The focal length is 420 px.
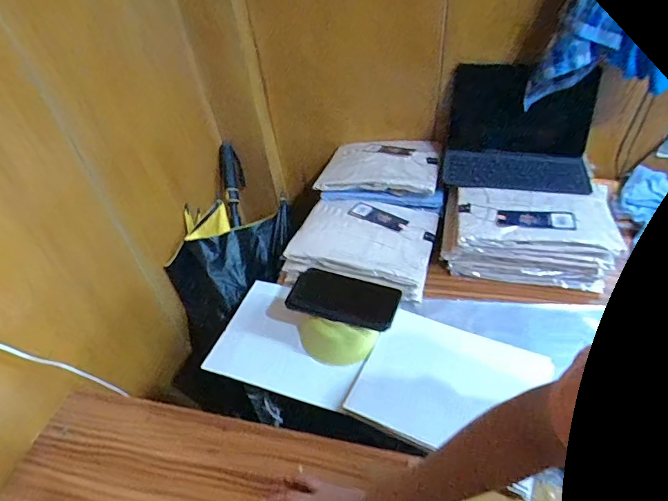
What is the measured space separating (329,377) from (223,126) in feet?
2.23

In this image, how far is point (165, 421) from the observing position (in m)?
0.64

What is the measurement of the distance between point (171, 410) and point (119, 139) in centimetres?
50.3

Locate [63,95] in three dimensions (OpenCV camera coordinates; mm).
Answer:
(-415, -237, 645)

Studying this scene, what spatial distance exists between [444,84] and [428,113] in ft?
0.45

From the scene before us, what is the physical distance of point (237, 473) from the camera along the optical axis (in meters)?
0.58

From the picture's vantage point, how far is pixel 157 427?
24.82 inches

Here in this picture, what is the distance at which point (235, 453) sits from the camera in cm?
59.7

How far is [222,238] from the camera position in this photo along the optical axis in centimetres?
90.6

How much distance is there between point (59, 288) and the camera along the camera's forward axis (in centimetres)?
67.1

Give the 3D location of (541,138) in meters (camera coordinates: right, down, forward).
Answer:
(0.441, -0.238, 0.910)

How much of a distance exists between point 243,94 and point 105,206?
0.42 meters

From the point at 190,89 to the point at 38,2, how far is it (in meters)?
0.37

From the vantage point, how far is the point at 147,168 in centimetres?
85.6

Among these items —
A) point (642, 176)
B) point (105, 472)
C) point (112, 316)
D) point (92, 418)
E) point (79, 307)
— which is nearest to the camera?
point (105, 472)

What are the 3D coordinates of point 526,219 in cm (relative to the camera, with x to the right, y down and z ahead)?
(33.7, -5.5, 74.9)

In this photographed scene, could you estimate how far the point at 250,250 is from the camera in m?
0.97

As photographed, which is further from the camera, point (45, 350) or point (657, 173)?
point (657, 173)

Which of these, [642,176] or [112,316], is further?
[642,176]

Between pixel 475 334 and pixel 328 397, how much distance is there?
0.27 m

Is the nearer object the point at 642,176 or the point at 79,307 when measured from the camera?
the point at 79,307

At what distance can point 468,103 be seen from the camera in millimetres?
1096

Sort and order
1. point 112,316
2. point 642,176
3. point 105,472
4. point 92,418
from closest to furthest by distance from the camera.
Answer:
point 105,472 → point 92,418 → point 112,316 → point 642,176
